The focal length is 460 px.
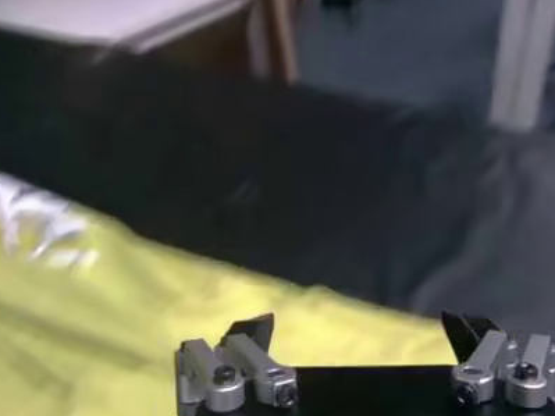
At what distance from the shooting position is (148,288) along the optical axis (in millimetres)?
372

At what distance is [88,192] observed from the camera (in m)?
0.502

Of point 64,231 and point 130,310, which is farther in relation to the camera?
point 64,231

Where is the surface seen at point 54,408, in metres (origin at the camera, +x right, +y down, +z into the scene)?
(-0.139, 0.126, 0.305)

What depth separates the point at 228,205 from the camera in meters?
0.456

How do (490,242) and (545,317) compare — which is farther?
(490,242)

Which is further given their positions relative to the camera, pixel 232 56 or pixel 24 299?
pixel 232 56

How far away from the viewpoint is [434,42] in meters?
2.868

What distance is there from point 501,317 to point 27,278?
0.371 meters

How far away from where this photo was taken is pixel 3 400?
31.7cm

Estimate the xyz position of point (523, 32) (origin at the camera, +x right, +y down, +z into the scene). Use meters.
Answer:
(0.553, -0.395, 0.967)

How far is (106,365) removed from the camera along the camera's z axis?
1.064 feet

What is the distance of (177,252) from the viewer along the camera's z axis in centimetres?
41.2

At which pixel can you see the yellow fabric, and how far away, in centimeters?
[71,299], 36.9 centimeters

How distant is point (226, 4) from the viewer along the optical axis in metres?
1.165

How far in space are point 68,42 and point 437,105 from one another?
178.8cm

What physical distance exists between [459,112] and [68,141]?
1.946 metres

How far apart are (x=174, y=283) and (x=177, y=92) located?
37.7cm
